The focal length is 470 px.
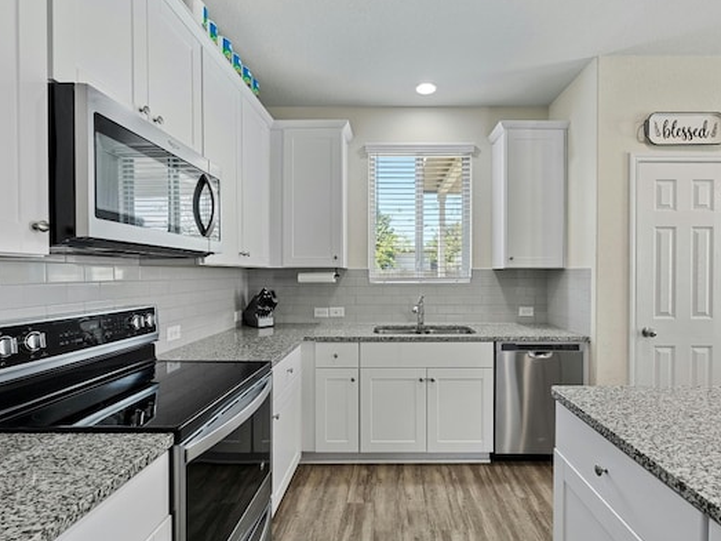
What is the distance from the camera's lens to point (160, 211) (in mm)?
1627

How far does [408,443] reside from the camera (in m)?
3.17

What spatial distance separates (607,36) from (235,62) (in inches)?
84.7

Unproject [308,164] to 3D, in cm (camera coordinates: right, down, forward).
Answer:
(-38, -78, 357)

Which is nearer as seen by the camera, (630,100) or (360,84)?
(630,100)

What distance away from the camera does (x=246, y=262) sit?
9.73 feet

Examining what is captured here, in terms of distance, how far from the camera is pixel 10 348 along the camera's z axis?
53.2 inches

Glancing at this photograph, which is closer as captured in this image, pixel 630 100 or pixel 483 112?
pixel 630 100

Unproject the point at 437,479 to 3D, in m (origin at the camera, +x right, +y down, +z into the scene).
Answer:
(0.49, 1.32, 2.96)

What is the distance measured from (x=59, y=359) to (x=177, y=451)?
579 millimetres

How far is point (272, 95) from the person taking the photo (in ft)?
12.2

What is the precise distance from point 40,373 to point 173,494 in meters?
0.58

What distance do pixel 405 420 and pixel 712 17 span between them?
116 inches

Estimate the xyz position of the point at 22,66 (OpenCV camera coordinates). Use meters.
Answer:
(-0.78, -0.47, 1.15)

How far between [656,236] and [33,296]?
3.21 metres

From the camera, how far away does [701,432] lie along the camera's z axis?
108cm

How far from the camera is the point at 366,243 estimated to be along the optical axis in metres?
3.91

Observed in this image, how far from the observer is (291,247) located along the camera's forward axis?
3.57 metres

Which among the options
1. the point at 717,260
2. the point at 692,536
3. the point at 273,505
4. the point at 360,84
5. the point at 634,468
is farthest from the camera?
the point at 360,84

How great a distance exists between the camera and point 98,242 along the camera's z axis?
1.35 metres

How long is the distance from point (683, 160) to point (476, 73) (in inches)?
56.6

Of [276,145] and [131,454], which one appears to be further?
[276,145]

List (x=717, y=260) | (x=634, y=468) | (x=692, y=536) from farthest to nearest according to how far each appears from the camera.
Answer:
1. (x=717, y=260)
2. (x=634, y=468)
3. (x=692, y=536)
